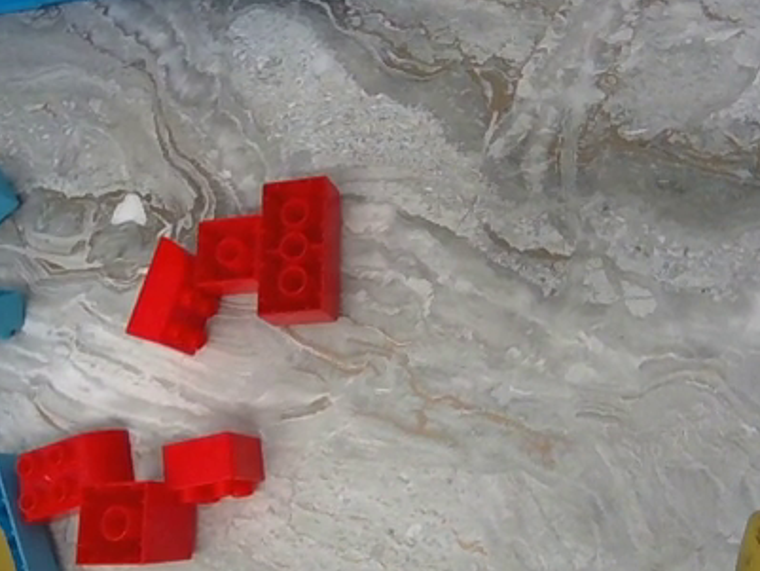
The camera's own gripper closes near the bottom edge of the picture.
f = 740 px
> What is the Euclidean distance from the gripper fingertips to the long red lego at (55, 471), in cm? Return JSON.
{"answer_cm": 28.6}
